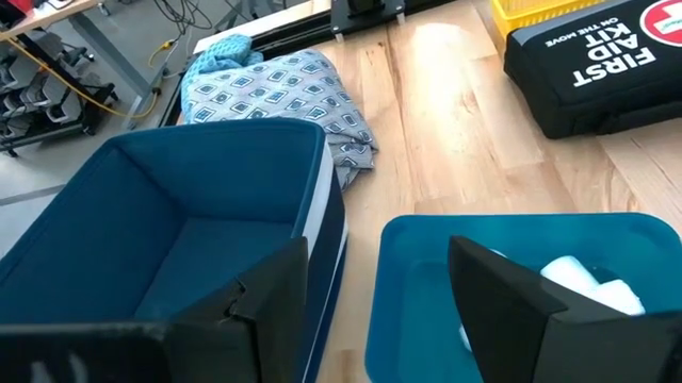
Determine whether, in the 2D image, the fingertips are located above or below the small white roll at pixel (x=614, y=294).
above
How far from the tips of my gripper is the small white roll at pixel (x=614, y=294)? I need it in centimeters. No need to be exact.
19 cm
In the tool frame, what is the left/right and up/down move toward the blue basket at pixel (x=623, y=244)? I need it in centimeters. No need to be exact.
right: 18 cm, then down: 6 cm
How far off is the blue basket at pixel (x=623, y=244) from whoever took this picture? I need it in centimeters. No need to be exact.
23 cm
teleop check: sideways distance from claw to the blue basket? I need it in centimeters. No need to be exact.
right: 18 cm
